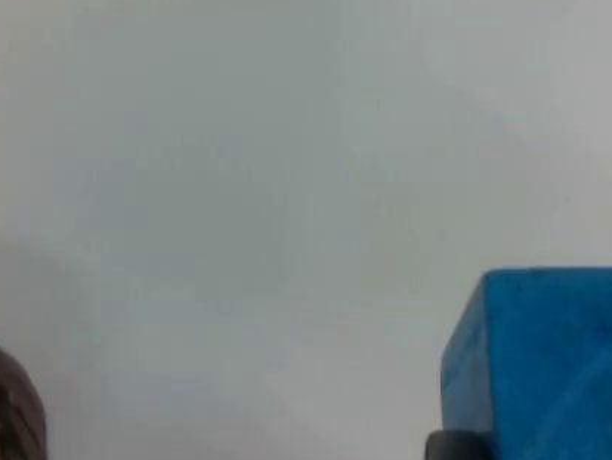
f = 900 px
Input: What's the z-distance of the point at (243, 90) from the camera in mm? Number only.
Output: 348
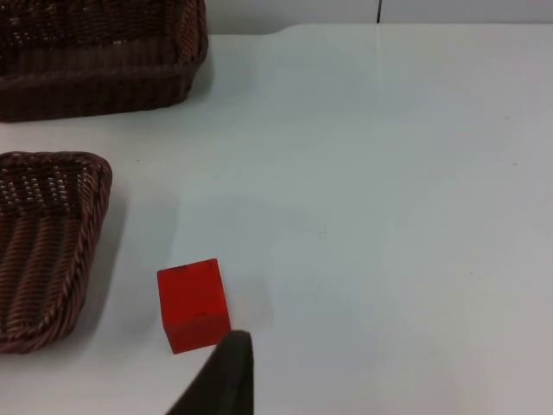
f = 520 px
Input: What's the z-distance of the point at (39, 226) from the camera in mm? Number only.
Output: 497
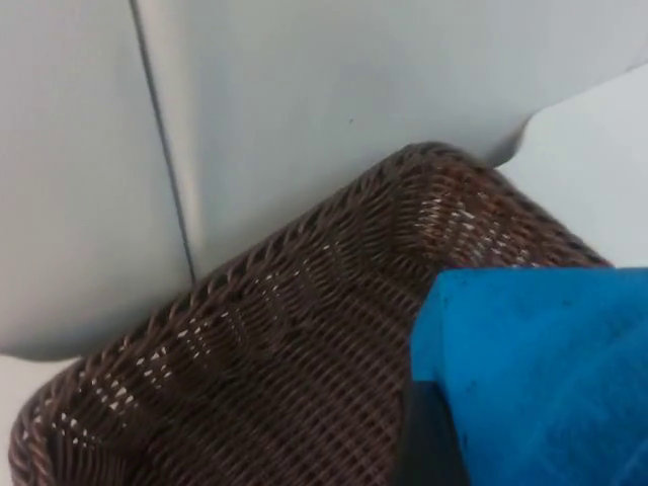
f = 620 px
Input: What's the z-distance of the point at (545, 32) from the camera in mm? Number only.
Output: 413
